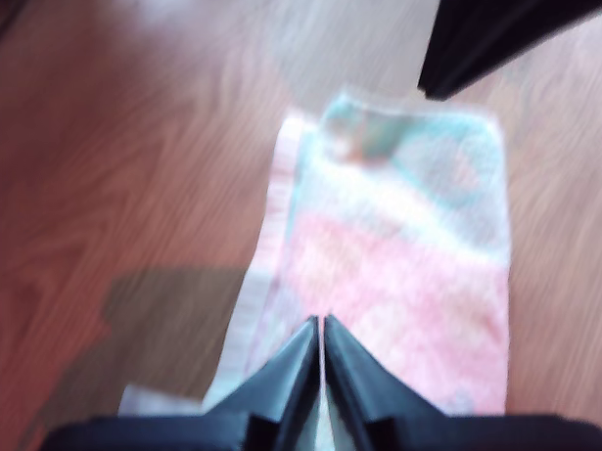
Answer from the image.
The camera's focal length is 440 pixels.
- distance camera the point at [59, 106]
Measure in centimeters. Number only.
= 27.4
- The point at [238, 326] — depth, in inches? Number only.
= 8.6
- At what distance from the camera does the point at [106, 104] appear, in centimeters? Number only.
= 27.6
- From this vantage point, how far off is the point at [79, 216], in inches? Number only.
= 9.6
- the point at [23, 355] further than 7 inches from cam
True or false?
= true
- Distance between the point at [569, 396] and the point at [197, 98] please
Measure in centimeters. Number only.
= 26.3
